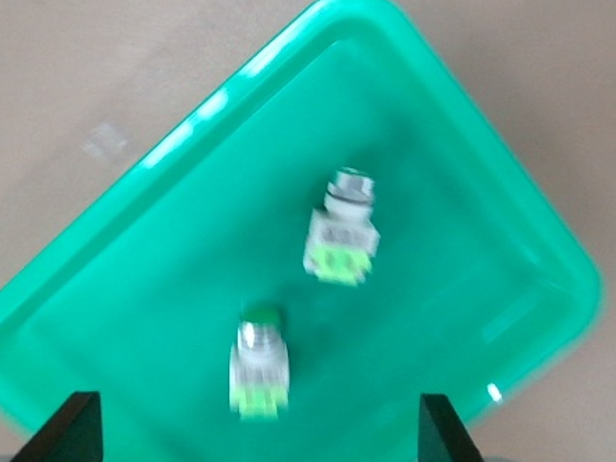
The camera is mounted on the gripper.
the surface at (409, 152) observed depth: 34 cm.
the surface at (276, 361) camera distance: 35 cm.
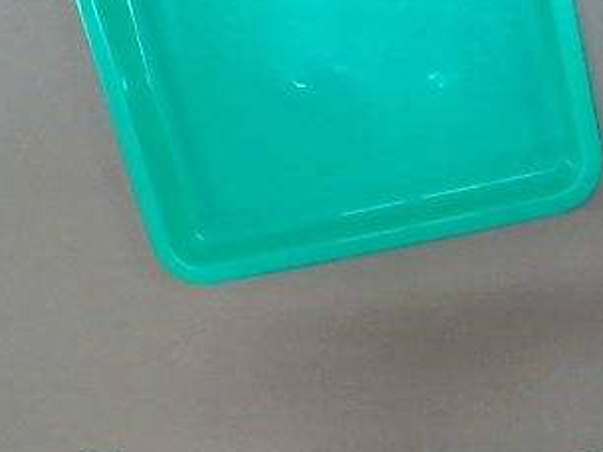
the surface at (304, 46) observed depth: 56 cm.
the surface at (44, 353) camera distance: 69 cm.
